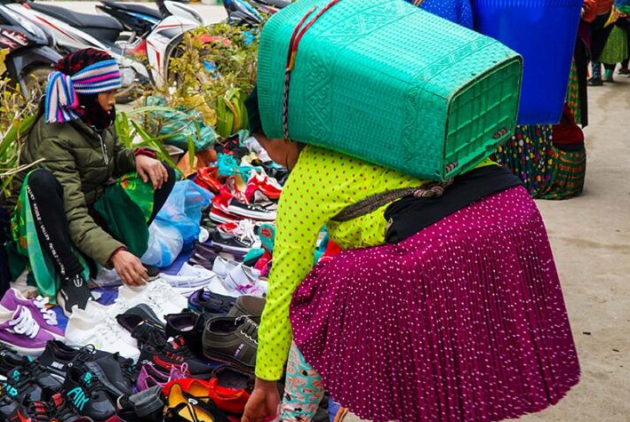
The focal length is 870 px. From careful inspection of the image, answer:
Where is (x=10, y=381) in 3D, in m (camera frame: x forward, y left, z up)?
(3.17, 1.10, -0.61)

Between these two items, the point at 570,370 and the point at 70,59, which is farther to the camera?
the point at 70,59

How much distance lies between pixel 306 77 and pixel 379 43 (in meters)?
0.19

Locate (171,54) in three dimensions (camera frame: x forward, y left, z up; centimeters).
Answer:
(822, 135, 148)

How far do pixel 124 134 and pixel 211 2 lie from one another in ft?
78.5

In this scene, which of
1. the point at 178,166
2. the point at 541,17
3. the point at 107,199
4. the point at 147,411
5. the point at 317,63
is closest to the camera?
the point at 317,63

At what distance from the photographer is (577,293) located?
4.45 m

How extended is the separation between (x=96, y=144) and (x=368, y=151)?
2301 millimetres

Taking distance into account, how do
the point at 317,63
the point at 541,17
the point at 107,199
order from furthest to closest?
the point at 107,199, the point at 541,17, the point at 317,63

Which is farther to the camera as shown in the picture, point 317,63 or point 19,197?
point 19,197

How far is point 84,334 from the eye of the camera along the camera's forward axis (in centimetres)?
364

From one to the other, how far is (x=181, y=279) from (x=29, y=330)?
2.85 ft

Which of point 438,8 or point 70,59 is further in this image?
point 70,59

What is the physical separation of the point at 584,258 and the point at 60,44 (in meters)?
5.29

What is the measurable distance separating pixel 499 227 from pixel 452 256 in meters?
0.14

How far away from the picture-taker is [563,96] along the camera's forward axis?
3604mm

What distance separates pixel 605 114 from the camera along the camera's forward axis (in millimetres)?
10040

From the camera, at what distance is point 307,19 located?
6.93 feet

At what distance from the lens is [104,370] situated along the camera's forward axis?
322cm

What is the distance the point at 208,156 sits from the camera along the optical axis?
228 inches

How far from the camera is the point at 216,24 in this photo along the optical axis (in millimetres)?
7579

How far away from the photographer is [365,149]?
2068 millimetres

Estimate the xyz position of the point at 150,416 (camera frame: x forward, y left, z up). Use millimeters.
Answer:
(2865, 535, -668)
